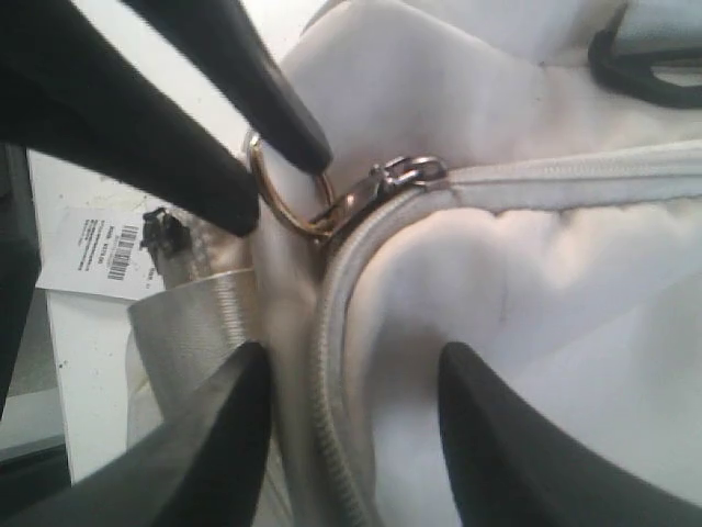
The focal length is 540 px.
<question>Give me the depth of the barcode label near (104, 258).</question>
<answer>29.2 cm</answer>
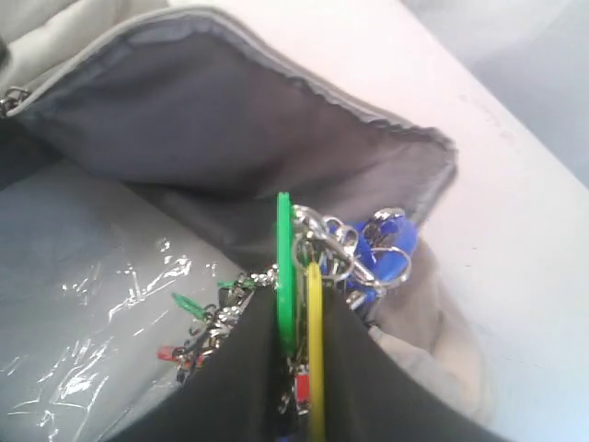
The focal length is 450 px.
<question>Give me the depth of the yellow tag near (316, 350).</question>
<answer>9.2 cm</answer>
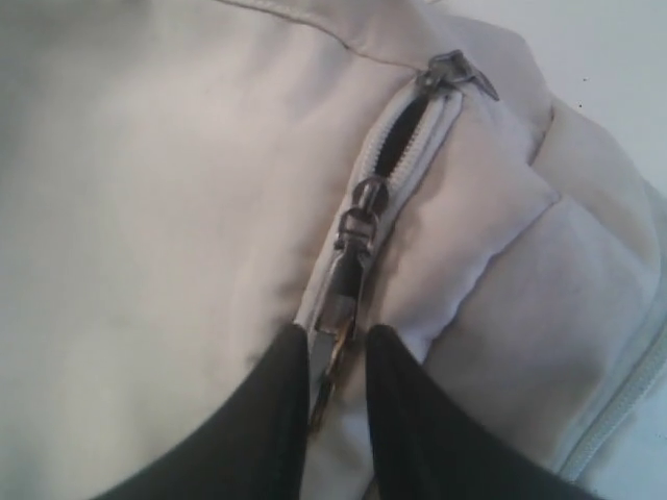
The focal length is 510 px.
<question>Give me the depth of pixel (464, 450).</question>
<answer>7.0 cm</answer>
